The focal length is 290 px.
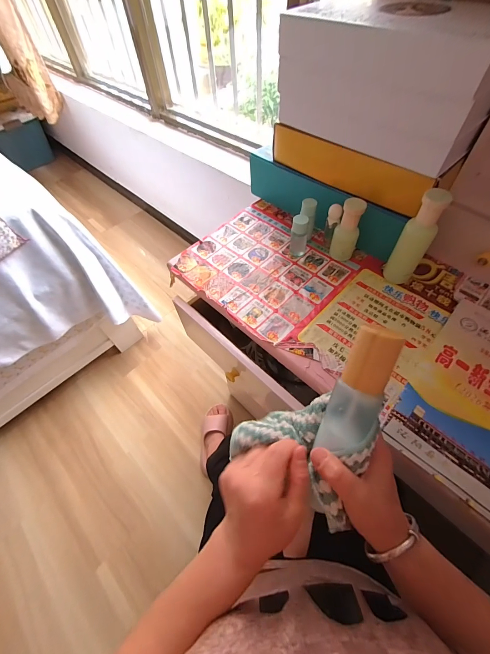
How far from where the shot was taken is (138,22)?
1.057 metres

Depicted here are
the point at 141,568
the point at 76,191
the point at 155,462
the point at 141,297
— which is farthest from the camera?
the point at 76,191

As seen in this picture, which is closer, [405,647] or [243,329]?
[405,647]

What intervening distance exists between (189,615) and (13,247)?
0.914m

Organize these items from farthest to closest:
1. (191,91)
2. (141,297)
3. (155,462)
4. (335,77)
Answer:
(191,91)
(141,297)
(155,462)
(335,77)

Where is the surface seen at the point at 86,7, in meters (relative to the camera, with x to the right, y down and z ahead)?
(-0.797, -1.607, 1.446)

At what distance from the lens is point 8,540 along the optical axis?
0.941 m

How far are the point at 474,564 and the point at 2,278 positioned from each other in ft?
3.899

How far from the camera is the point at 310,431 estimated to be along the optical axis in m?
0.277

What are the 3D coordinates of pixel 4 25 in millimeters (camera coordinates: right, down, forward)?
(-1149, -1442, 1373)

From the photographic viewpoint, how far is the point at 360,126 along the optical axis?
1.479 feet

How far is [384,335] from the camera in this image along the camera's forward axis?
22.0 centimetres

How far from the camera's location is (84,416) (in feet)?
3.752

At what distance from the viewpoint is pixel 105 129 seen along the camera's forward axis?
65.04 inches

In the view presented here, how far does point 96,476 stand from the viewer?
1.012m

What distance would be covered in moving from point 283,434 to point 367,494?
84mm

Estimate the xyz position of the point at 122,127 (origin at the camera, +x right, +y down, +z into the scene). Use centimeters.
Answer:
(-63.0, -102.8, 147.8)

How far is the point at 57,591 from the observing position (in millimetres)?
850

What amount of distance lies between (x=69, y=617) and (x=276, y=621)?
3.188 ft

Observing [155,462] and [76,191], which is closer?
[155,462]

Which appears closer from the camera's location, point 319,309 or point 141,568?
point 319,309

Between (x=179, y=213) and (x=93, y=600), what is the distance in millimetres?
1619

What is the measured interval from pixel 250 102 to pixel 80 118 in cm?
129.2
